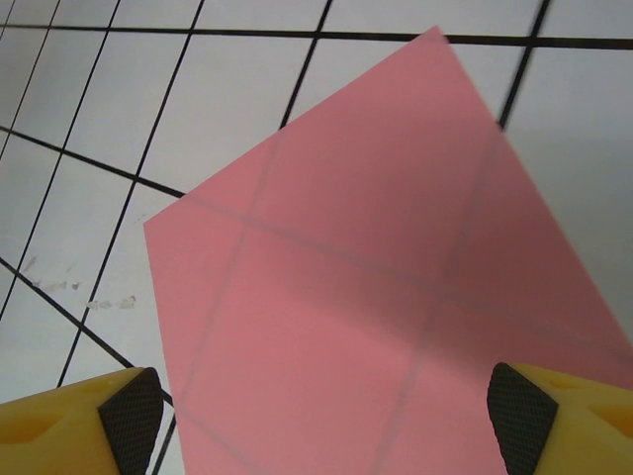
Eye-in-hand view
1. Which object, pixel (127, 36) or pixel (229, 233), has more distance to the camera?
pixel (127, 36)
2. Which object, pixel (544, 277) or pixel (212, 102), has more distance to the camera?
pixel (212, 102)
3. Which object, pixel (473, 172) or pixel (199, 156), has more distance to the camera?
pixel (199, 156)
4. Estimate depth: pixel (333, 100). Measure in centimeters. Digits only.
18.4
